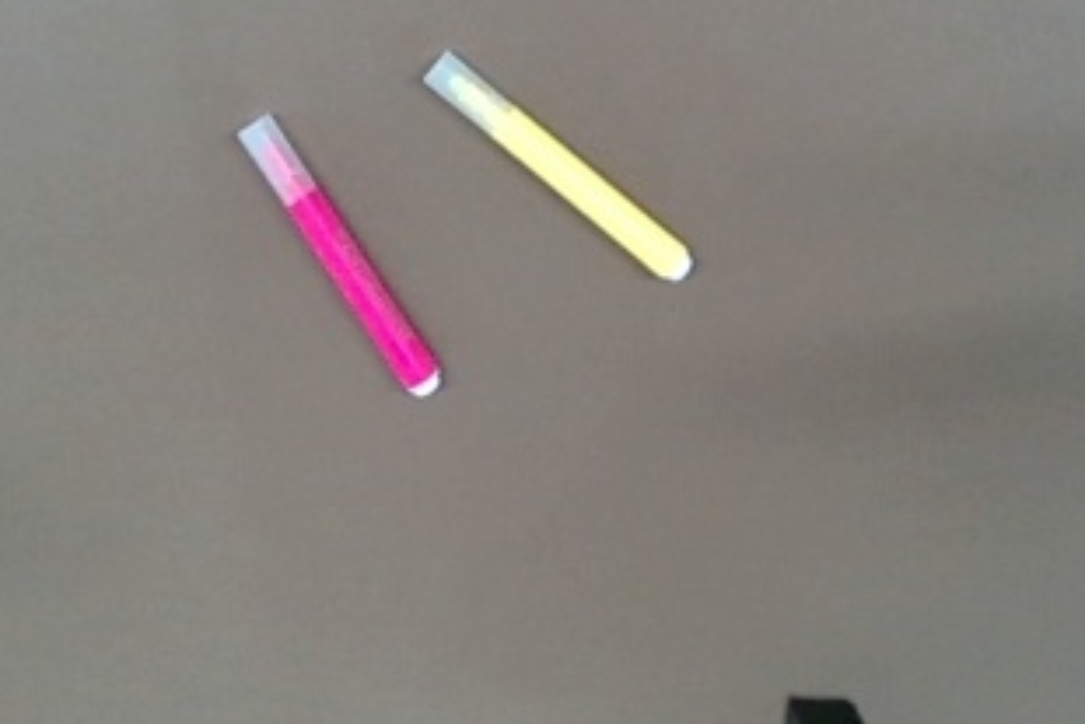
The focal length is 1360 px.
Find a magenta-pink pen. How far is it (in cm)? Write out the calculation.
Pixel: (264, 141)
Edge pixels: (252, 122), (432, 393)
Span in pixels = √((432 − 252)² + (393 − 122)²) = 325 px
Physical span ≈ 13.2 cm
Depth = focal length × physical span / span in pixels = 1360 × 13.2 / 325 = 55.2 cm
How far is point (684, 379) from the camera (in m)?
0.566
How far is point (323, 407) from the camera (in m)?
0.568
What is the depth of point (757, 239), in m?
0.552
